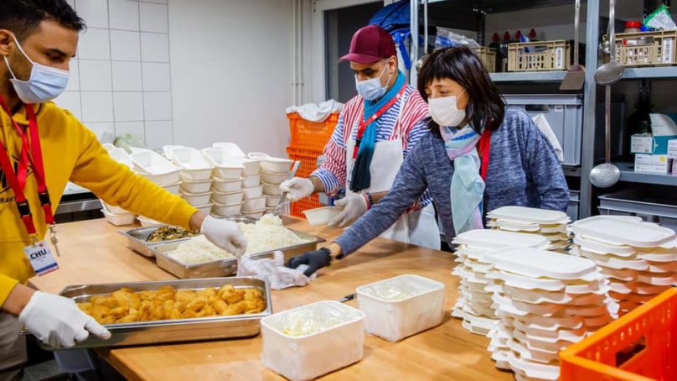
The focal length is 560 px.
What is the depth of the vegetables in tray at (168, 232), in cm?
236.1
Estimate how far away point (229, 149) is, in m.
3.25
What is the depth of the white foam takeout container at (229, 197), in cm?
288.7
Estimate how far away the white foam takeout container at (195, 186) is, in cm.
280.9
